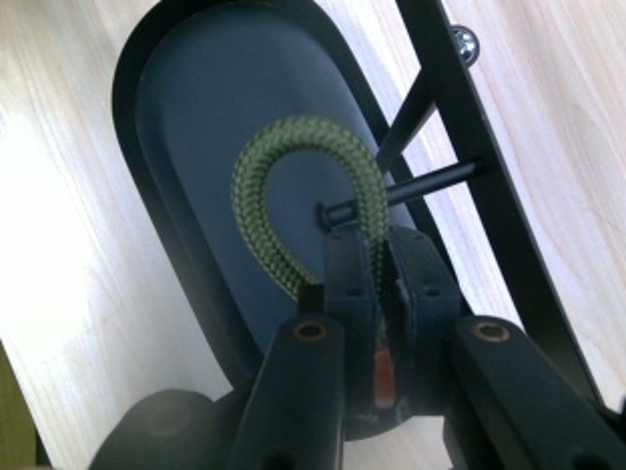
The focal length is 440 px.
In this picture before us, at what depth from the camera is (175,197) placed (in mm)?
295

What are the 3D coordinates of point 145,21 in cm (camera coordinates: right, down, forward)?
(-10.2, -13.1, 27.1)

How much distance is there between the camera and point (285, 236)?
0.291m

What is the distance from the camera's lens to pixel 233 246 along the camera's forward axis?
29.3 centimetres

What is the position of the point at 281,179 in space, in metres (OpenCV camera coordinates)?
(-0.020, -0.037, 0.292)

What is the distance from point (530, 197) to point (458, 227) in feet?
0.175

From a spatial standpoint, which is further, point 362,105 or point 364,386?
point 362,105

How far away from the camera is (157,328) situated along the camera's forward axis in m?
0.297

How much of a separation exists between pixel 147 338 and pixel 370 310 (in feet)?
0.844

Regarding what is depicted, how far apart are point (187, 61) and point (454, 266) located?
0.740 ft

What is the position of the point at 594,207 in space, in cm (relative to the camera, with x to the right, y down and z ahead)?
(19.1, -1.8, 28.5)

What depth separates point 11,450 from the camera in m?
0.358

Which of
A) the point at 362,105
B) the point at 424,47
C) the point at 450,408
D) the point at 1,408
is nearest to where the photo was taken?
the point at 450,408

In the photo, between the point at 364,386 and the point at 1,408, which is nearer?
the point at 364,386

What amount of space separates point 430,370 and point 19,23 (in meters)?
0.356

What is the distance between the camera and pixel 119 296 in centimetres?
29.9

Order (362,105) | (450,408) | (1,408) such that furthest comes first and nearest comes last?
1. (1,408)
2. (362,105)
3. (450,408)

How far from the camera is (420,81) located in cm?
14.0

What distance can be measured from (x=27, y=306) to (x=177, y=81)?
0.182 m

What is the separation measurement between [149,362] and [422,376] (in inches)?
10.30

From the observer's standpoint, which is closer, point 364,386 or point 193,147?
point 364,386

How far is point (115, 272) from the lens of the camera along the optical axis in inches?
11.77

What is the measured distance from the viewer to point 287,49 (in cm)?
29.2
